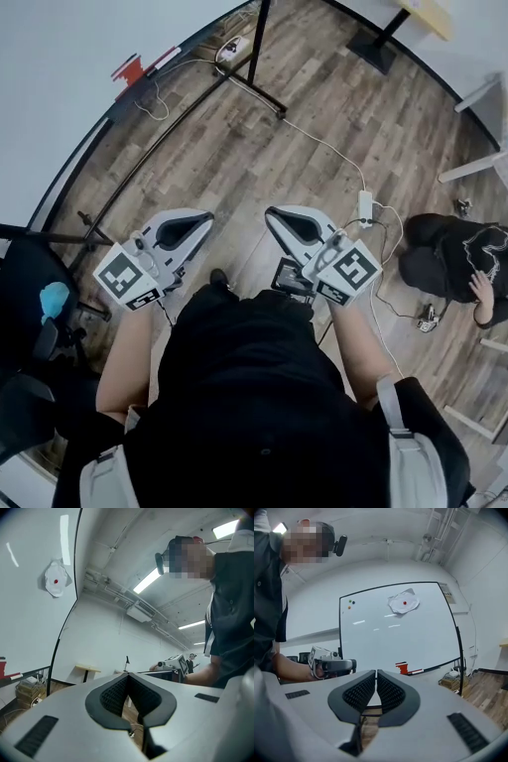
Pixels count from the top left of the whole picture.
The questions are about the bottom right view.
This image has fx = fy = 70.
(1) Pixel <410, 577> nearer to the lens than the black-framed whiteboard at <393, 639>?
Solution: no
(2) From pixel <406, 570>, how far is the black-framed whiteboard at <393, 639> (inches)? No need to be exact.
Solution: 65 inches
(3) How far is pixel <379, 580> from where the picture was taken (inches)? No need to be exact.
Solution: 50 inches
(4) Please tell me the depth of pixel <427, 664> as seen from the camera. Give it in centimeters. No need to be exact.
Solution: 59 centimeters
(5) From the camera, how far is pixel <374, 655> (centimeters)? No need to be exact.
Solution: 64 centimeters
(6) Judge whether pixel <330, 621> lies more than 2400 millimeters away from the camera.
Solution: no
